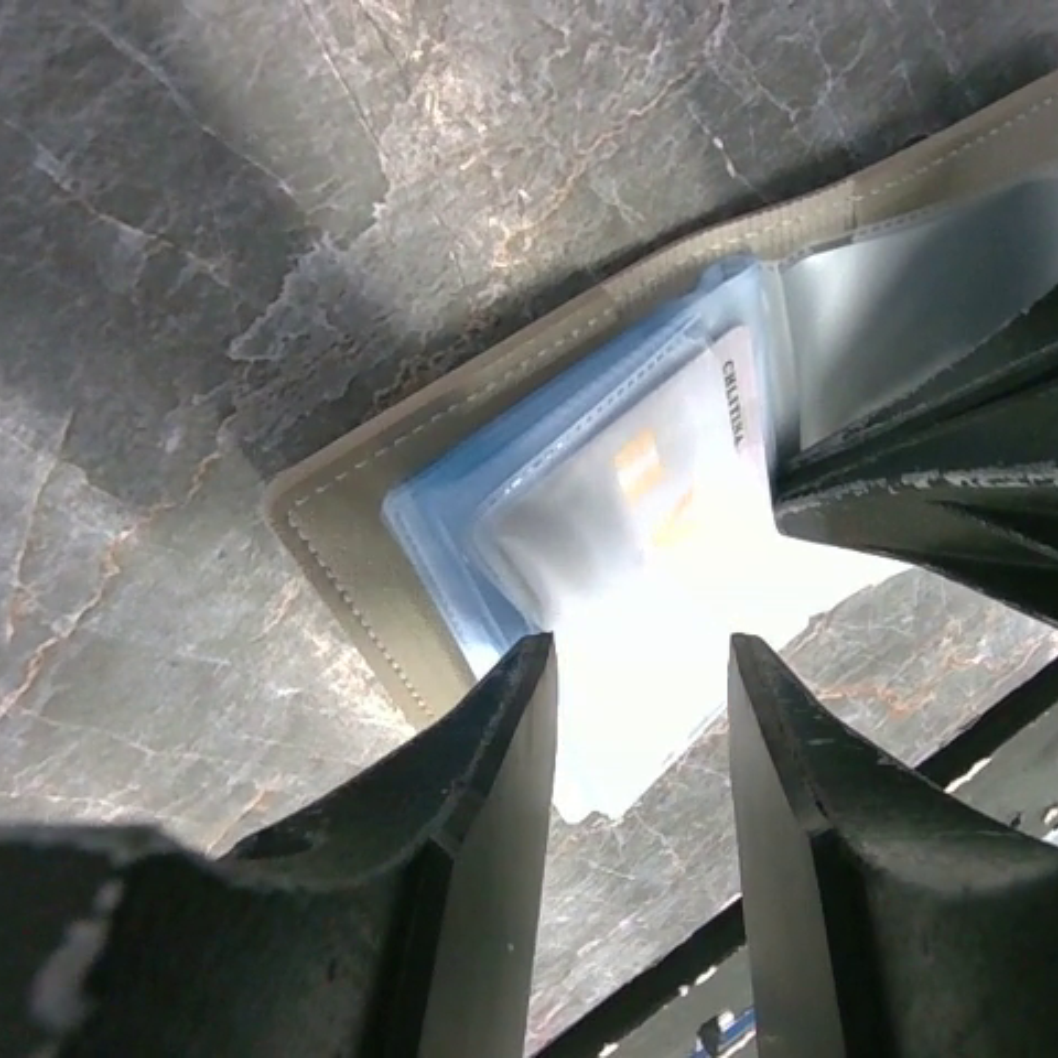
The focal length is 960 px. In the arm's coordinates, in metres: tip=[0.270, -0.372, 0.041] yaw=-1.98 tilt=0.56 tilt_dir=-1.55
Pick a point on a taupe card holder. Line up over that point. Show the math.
Taupe card holder: at (1039, 133)
Where the gripper would land: (596, 593)
Gap right in the image ≈ 0.099 m
Gap up in the image ≈ 0.057 m
Image right, in the arm's axes = (cos(yaw), sin(yaw)) = (cos(-1.98), sin(-1.98)) = (-0.398, -0.917)
Image up, in the arm's axes = (-sin(yaw), cos(yaw)) = (0.917, -0.398)
Move = gap right × image right + gap up × image up = 0.099 × (-0.398, -0.917) + 0.057 × (0.917, -0.398) = (0.013, -0.113) m
Target = tip + move = (0.270, -0.372) + (0.013, -0.113) = (0.283, -0.485) m
Distance to move = √(0.013² + (-0.113)²) = 0.114 m
Lined up to begin with (within 0.02 m)? 0.114 ≥ 0.02, so no
